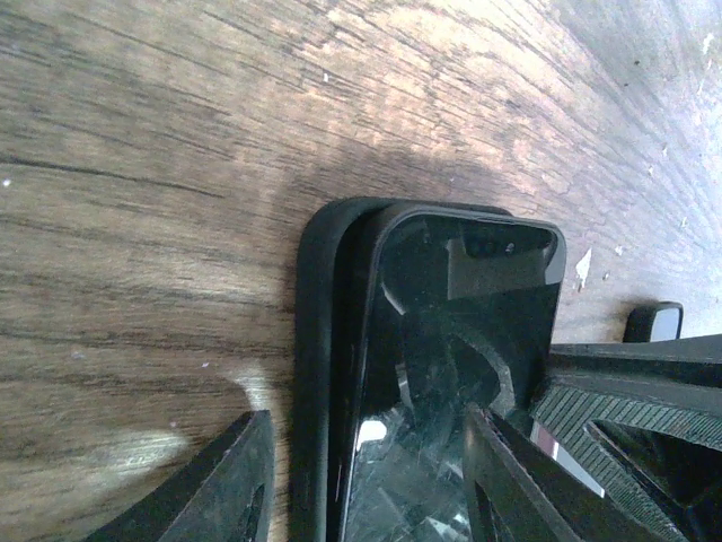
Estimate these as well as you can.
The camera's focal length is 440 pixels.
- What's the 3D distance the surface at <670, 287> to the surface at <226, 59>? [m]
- Around 0.329m.
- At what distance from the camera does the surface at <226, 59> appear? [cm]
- The camera is 8.0cm from the surface at <226, 59>.
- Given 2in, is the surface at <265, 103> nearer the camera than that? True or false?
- false
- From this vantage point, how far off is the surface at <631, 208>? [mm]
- Close to 230mm.
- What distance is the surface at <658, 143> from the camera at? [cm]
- Depth: 24.3cm.
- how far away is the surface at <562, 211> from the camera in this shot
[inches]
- The surface at <562, 211> sits about 7.0in away.
